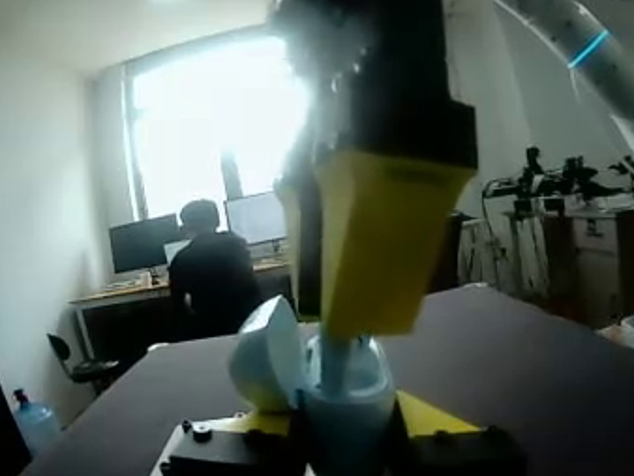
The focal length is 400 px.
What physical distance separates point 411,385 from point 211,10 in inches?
108.60

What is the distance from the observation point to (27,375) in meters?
1.605

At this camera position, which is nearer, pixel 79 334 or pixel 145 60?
pixel 79 334

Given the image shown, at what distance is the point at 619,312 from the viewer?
53.56 inches

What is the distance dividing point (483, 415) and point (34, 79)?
113.96 inches

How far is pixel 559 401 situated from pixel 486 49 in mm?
3240

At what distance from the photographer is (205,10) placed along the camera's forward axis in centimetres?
233.2

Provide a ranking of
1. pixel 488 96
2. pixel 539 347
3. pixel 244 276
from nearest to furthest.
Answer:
pixel 539 347, pixel 244 276, pixel 488 96

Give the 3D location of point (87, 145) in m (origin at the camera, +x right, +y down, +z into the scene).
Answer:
(-1.764, -0.710, 2.596)

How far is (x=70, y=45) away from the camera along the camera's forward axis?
2158mm

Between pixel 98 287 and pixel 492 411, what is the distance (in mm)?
2817

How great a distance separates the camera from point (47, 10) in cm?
168.3

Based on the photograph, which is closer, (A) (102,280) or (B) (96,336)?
(B) (96,336)

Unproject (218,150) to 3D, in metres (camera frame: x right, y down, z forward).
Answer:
(-0.724, -0.636, 2.782)

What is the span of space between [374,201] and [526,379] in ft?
1.193

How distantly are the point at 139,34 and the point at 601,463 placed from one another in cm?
310.9

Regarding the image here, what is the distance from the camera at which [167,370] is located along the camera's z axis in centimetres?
59.0

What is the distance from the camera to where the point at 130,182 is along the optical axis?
2.772 m

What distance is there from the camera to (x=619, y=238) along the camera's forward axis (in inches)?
52.15

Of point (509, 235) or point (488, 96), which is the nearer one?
point (509, 235)

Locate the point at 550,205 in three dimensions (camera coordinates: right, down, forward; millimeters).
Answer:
(1251, -184, 1857)

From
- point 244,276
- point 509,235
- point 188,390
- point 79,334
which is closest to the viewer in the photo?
point 188,390

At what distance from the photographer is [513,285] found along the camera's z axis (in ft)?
8.536
